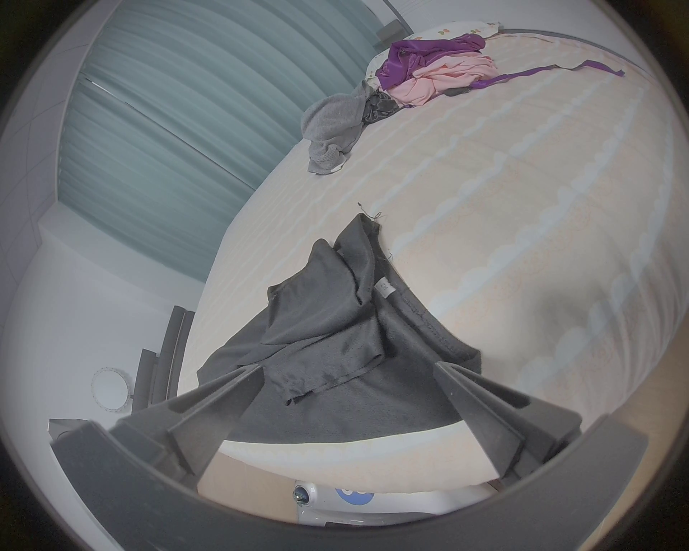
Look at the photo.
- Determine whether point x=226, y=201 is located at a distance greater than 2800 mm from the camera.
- no
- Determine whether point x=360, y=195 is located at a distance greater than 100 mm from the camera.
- yes
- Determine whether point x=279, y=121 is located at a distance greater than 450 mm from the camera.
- yes
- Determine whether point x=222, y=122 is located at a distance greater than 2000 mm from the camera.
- no
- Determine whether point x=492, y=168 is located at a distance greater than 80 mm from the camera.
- yes
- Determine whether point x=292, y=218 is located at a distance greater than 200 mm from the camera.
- yes
